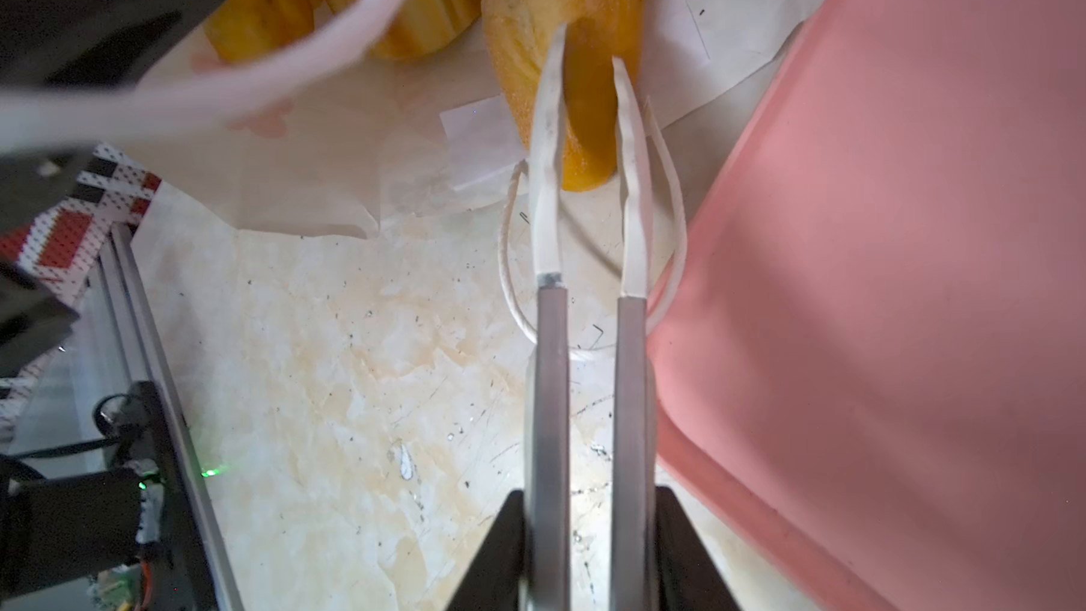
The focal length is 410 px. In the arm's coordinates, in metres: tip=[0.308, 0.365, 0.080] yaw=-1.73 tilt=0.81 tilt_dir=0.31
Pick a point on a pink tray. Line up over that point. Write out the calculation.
Pink tray: pixel (903, 341)
Spot straight below the gripper: (655, 468)
Offset right in the image ≈ 0.081 m
Offset up in the image ≈ 0.039 m
Image right, in the arm's axes = (cos(yaw), sin(yaw)) = (cos(-1.73), sin(-1.73)) = (-0.159, -0.987)
Image up, in the arm's axes = (-sin(yaw), cos(yaw)) = (0.987, -0.159)
Move = offset right × image right + offset up × image up = 0.081 × (-0.159, -0.987) + 0.039 × (0.987, -0.159) = (0.026, -0.086) m
Goal = tip + move = (0.308, 0.365) + (0.026, -0.086) = (0.334, 0.279) m
Distance to move = √(0.026² + (-0.086)²) = 0.090 m
Lined up already (within 0.02 m)? 0.090 ≥ 0.02, so no
